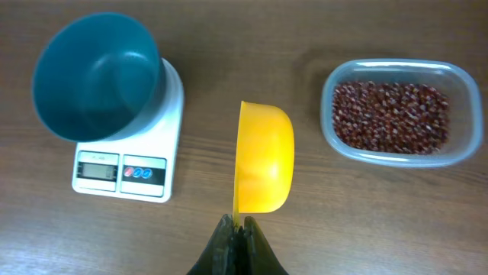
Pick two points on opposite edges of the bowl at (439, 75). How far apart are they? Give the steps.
Actual size: about 12.3 cm
Edge pixels: (401, 59), (401, 166)
Size in pixels = 166 - 59 = 107 px
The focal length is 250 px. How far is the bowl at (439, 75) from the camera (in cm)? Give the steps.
Distance = focal length * actual size / size in pixels = 250 * 12.3 / 107 = 28.7 cm
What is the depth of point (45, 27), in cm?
45.8
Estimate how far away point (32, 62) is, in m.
0.45
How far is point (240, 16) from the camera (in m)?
0.41
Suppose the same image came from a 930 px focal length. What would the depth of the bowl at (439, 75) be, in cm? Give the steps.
Distance = focal length * actual size / size in pixels = 930 * 12.3 / 107 = 106.9 cm
